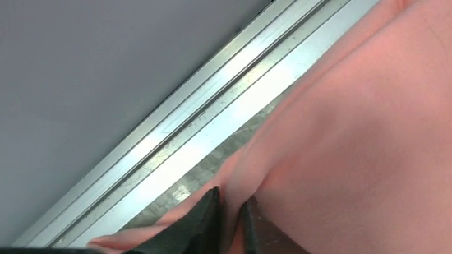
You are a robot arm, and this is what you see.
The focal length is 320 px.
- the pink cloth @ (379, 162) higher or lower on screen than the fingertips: higher
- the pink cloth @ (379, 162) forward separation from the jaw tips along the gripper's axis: 0.6 centimetres
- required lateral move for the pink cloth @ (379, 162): right
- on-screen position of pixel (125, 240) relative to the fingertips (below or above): below
